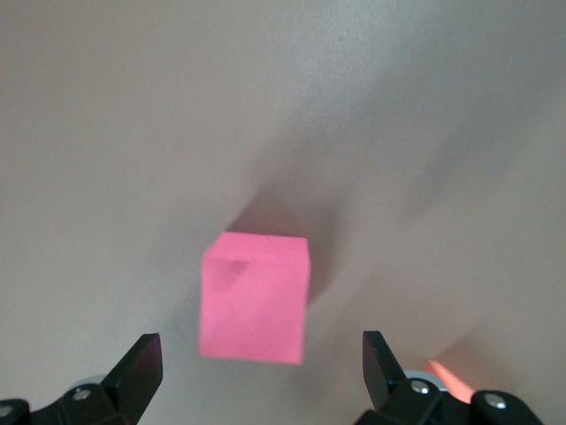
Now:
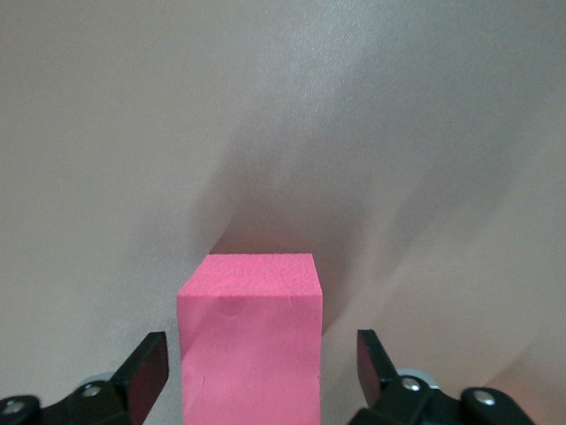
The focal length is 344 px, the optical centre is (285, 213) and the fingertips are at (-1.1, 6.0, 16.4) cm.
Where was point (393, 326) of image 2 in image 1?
[365, 302]
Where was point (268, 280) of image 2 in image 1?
[270, 253]
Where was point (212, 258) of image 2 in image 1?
[228, 235]
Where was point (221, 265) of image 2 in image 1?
[235, 240]
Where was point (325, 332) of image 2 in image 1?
[311, 302]
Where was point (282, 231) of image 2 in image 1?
[284, 218]
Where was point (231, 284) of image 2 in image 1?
[242, 254]
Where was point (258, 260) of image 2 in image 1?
[263, 239]
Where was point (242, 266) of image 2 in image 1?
[251, 242]
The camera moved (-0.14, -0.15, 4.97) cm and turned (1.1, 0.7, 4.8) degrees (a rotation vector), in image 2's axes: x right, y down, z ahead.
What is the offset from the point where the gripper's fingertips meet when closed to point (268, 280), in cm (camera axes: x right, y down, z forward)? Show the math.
In image 1: (270, 253)
Lens distortion: small
Corrected for the turn = (270, 253) rotated by (-1.1, -0.7, -4.8) degrees = (269, 261)
Disparity in y = 261 − 280 = -19 px
Pixels from centre = 261 − 213 = 48 px
Depth = (focal length × move down − pixels from centre × move ahead) ÷ disparity = (344 × (-0.15) − 48 × 4.97) ÷ (-19) = (-51.6 − 238.56) ÷ (-19) = -290.16 ÷ (-19) = 15.3 cm
Right of the camera = (x − centre x) × depth ÷ focal length = (268 − 285) × 15.3 ÷ 344 = -0.8 cm
Down from the camera = (y − centre y) × depth ÷ focal length = (280 − 213) × 15.3 ÷ 344 = 3.0 cm
From the fingertips = (right, down, depth) − fingertips = (-0.8, 3.0, 15.3) − (-1.1, 6.0, 16.4) = (0.3, -3.0, -1.1) cm
Between the fingers? no
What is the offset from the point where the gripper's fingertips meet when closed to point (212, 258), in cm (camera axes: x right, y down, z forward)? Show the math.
In image 1: (228, 235)
Lens distortion: small
Corrected for the turn = (228, 235) rotated by (-1.1, -0.7, -4.8) degrees = (226, 247)
Disparity in x = 226 − 212 = 14 px
Pixels from centre = 226 − 285 = -59 px
Depth = (focal length × move right − pixels from centre × move ahead) ÷ disparity = (344 × (-0.14) − (-59) × 4.97) ÷ 14 = (-48.16 − (-293.23)) ÷ 14 = 245.07 ÷ 14 = 17.5 cm
Right of the camera = (x − centre x) × depth ÷ focal length = (212 − 285) × 17.5 ÷ 344 = -3.7 cm
Down from the camera = (y − centre y) × depth ÷ focal length = (258 − 213) × 17.5 ÷ 344 = 2.3 cm
From the fingertips = (right, down, depth) − fingertips = (-3.7, 2.3, 17.5) − (-1.1, 6.0, 16.4) = (-2.6, -3.7, 1.1) cm
Between the fingers? no
